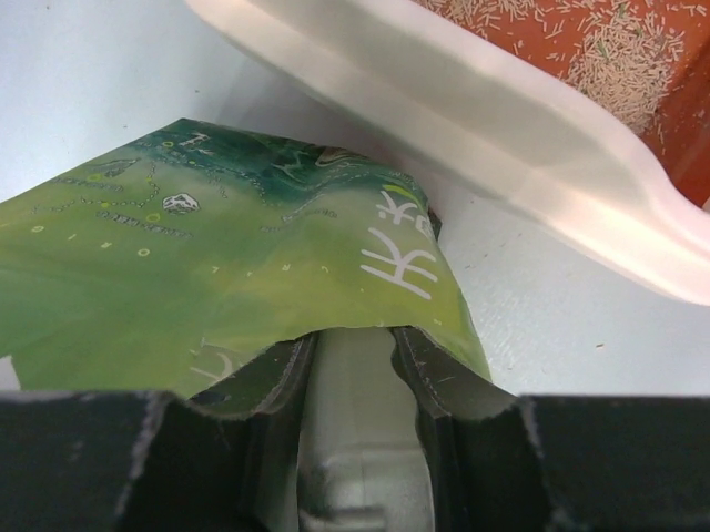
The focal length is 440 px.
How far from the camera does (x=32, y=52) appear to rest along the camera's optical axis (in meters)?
0.374

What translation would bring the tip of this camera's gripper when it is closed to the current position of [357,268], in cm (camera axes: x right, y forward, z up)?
(0.0, -0.8, 1.7)

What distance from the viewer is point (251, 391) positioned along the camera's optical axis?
0.079 metres

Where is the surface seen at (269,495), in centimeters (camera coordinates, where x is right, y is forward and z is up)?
(-1.4, 6.7, -3.5)

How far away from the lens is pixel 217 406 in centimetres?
7.1

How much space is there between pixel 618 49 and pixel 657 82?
0.036 metres

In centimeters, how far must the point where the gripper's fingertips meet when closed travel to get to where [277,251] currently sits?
3.7

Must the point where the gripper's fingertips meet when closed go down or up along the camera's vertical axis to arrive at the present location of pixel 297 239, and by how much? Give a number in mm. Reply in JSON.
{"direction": "up", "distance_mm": 27}

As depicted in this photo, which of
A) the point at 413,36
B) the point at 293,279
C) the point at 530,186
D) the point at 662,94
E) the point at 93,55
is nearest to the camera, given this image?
the point at 293,279

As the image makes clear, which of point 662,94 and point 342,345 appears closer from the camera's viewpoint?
point 342,345

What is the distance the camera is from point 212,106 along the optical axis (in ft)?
1.168

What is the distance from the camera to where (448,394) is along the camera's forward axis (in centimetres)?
7.6

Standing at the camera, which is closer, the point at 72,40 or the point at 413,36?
the point at 413,36

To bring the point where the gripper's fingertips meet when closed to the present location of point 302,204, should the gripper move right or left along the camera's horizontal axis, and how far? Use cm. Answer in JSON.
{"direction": "left", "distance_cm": 2.4}

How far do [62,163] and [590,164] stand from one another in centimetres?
41.7

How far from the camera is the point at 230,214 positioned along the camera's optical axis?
0.596ft

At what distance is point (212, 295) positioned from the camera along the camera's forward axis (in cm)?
14.2

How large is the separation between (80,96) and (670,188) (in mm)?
437

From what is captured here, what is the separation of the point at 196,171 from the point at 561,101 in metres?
0.161

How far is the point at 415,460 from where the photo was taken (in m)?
0.077

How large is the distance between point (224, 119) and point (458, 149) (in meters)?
0.218

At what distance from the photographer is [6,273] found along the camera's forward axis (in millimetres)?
137

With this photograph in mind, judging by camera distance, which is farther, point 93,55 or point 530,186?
point 93,55

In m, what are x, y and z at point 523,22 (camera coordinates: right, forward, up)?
(0.117, 0.308, 0.177)

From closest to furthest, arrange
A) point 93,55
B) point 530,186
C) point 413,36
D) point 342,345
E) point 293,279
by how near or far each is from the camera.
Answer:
point 342,345, point 293,279, point 413,36, point 530,186, point 93,55

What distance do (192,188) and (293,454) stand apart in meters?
0.146

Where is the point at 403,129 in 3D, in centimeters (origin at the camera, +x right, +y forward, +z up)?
(2.3, 22.9, 7.4)
